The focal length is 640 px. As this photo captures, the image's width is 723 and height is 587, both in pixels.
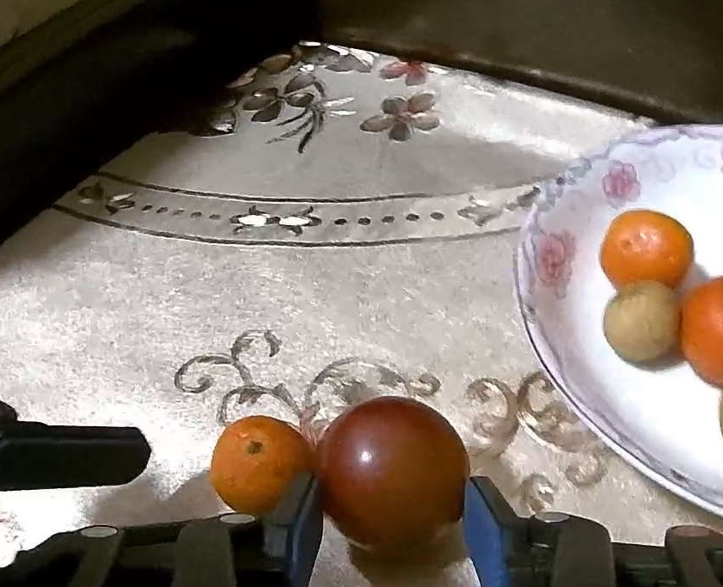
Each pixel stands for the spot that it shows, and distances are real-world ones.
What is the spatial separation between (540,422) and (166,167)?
0.242 m

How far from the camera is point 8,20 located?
285 mm

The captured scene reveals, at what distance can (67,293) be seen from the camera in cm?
27.2

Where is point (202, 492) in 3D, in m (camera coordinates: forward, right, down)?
(0.195, -0.052, 0.063)

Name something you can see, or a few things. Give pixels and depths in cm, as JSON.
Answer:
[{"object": "dark tomato", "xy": [394, 470], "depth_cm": 13.0}, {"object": "cloth", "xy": [119, 324], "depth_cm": 25.4}]

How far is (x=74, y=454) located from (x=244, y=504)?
51 millimetres

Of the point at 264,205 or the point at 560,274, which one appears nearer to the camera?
the point at 560,274

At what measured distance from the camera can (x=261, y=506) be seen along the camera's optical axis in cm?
17.1

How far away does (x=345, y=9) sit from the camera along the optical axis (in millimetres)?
372

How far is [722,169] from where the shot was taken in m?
0.233

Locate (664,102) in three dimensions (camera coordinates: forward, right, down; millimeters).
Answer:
(278, 147, -96)

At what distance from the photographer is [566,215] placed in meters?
0.222

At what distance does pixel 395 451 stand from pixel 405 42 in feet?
0.972

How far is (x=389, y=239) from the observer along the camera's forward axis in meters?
0.266

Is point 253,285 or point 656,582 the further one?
point 253,285

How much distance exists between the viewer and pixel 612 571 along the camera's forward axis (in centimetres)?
7.6

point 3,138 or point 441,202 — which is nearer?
point 441,202

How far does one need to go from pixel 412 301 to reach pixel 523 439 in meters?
0.072
